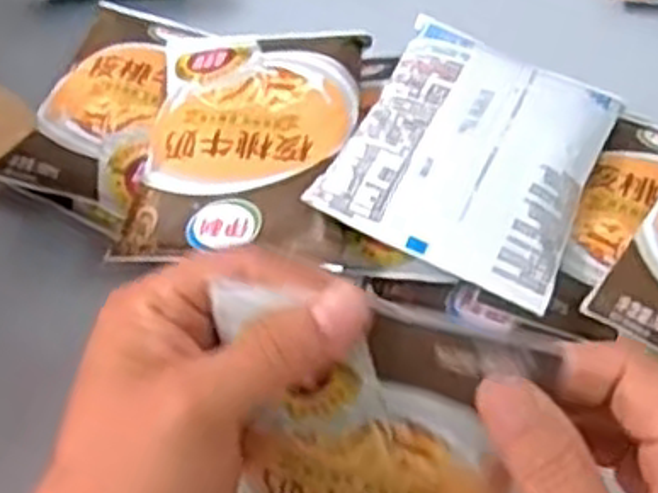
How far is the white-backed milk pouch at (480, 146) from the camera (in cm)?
42.6
